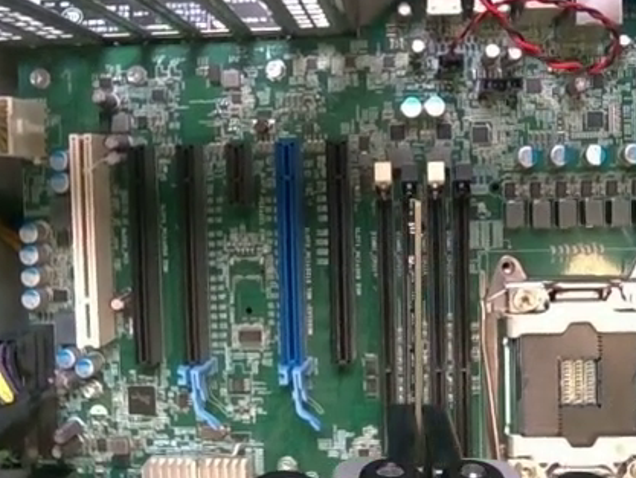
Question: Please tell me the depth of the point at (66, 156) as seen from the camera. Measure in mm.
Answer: 253 mm

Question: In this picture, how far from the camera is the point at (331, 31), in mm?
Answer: 235 mm

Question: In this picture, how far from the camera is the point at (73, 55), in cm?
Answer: 25.7 cm

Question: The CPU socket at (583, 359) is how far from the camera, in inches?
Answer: 9.4 in

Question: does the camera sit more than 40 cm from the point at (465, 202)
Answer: No

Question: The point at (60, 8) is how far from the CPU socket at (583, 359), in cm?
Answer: 23.5 cm

